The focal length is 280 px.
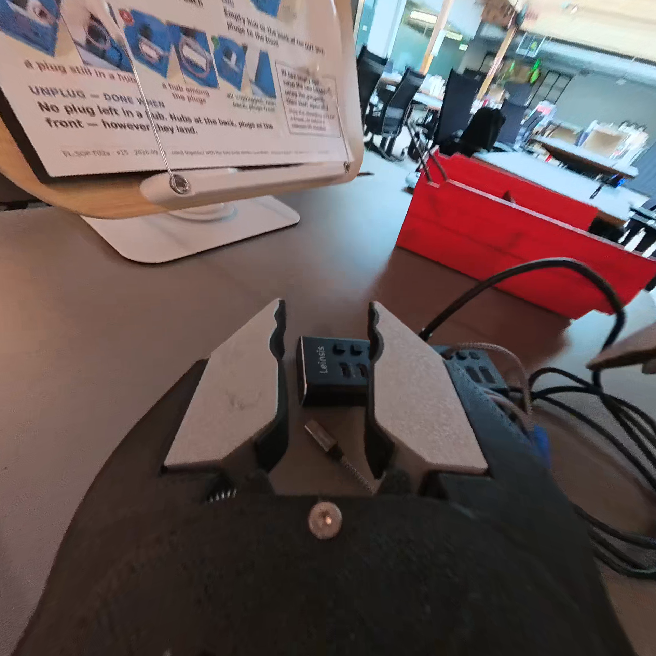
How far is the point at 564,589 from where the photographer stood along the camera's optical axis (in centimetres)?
4.5

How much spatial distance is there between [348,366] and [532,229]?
292mm

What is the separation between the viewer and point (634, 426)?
24.7 cm

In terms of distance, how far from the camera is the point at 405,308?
305 mm

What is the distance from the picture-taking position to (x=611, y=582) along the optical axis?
16.2 centimetres

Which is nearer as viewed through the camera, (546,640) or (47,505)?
(546,640)

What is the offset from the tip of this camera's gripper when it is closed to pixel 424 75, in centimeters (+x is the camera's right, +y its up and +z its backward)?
(108.6, 281.6, -293.1)

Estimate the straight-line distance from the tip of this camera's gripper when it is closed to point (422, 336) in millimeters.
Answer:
104

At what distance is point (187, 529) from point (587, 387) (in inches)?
13.22

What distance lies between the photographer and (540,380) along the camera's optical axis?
27.4cm

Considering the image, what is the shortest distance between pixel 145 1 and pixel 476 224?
0.347 metres

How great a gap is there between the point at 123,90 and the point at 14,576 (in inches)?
9.63

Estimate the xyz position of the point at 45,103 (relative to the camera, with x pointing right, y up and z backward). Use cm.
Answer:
(-14.2, 11.3, -13.9)

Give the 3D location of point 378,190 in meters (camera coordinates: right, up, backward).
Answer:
(0.104, 0.284, -0.566)

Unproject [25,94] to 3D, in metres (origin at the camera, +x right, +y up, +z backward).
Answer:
(-0.147, 0.113, -0.134)

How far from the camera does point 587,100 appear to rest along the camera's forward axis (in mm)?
4796

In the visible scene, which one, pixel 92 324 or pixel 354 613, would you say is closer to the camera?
pixel 354 613

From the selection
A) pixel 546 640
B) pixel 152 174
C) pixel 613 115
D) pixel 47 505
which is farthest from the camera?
pixel 613 115

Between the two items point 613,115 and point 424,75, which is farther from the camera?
point 613,115

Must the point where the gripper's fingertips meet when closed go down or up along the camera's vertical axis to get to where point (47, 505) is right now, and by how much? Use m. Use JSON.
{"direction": "down", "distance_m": 0.097}

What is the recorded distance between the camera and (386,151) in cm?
420.9

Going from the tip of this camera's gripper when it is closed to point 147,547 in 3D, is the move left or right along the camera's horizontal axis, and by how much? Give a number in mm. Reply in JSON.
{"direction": "left", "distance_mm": 30}

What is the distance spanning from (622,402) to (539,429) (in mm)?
137

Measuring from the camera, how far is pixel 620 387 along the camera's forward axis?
298mm

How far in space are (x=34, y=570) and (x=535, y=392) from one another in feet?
1.117

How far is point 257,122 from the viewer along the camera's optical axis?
0.230 meters

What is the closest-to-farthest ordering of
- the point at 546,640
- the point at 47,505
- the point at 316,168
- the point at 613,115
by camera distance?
the point at 546,640 < the point at 47,505 < the point at 316,168 < the point at 613,115
